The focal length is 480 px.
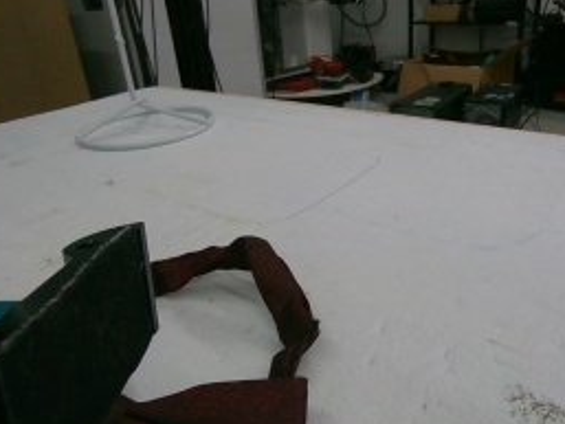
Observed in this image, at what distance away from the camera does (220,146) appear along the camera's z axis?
43.9cm

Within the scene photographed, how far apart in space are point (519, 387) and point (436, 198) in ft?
0.513

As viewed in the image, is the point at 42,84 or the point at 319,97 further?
the point at 319,97

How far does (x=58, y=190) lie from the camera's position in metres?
0.382

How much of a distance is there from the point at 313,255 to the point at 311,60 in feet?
9.709

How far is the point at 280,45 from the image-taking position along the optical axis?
122.59 inches

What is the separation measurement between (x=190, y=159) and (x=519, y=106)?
171.0 cm

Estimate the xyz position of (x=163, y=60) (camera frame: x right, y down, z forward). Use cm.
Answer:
(-37.9, -49.2, 160.3)

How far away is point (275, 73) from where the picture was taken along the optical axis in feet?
9.987

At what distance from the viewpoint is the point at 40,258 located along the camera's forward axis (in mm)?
286

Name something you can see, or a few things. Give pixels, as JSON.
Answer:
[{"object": "bow tie", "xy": [227, 396]}]

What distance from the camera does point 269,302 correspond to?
0.653ft

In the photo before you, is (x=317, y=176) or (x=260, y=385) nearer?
(x=260, y=385)

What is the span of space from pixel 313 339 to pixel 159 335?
0.069 metres

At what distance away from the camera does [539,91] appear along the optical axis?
246.3cm

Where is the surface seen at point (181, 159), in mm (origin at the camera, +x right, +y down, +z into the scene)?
(-85, -45, 421)

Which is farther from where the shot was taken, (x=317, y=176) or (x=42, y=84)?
(x=42, y=84)

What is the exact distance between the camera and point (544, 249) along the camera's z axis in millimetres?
231
